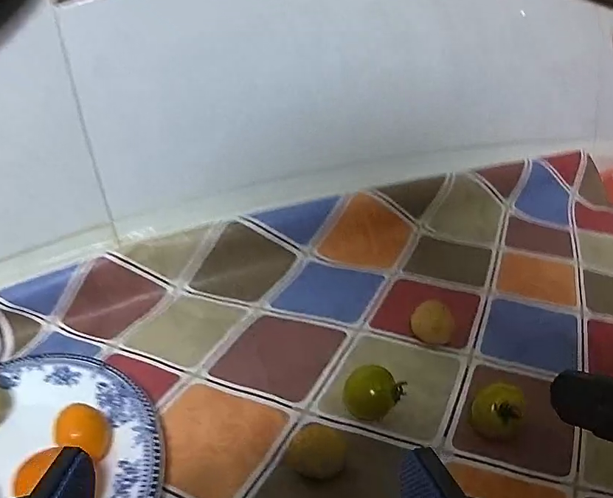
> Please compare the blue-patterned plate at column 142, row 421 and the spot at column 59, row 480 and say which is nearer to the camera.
the spot at column 59, row 480
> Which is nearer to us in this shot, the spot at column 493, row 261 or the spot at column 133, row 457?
the spot at column 133, row 457
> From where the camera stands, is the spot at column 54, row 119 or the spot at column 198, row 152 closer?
the spot at column 54, row 119
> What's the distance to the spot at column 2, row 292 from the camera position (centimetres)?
30.3 cm
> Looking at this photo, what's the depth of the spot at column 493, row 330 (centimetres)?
28.0 cm
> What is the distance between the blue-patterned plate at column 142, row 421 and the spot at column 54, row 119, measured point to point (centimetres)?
23.4 cm
